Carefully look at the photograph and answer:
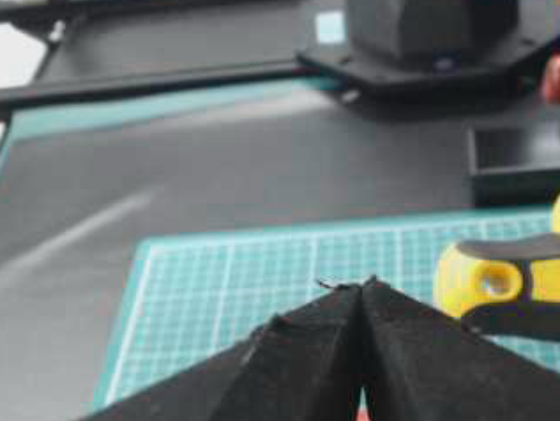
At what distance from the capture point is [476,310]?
319 mm

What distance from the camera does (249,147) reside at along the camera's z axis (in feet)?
2.511

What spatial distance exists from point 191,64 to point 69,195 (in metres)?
0.183

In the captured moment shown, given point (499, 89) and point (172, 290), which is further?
point (499, 89)

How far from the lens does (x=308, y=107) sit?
0.797 meters

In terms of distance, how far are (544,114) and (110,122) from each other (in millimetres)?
299

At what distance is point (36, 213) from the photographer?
2.426ft

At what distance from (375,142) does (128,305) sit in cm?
20.6

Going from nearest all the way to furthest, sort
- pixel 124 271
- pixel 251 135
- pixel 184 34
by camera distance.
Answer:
pixel 124 271 < pixel 251 135 < pixel 184 34

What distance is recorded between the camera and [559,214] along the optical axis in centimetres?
35.5

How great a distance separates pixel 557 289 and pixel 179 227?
41.0 centimetres

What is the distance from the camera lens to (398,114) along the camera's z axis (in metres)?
0.774

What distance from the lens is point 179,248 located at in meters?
0.676

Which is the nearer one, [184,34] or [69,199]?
[69,199]

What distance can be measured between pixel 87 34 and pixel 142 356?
1.398 ft

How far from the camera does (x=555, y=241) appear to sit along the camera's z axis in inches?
13.00

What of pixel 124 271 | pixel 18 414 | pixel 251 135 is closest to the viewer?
pixel 18 414

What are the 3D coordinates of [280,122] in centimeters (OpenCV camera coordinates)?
(0.0, -5.9, 78.5)

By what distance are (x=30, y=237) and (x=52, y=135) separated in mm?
118

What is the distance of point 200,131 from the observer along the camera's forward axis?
0.791 meters

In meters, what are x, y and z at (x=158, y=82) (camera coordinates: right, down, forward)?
(-0.087, -0.092, 0.839)

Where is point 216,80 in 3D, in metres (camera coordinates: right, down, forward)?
(-0.046, -0.093, 0.838)

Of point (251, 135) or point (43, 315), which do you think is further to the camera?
point (251, 135)
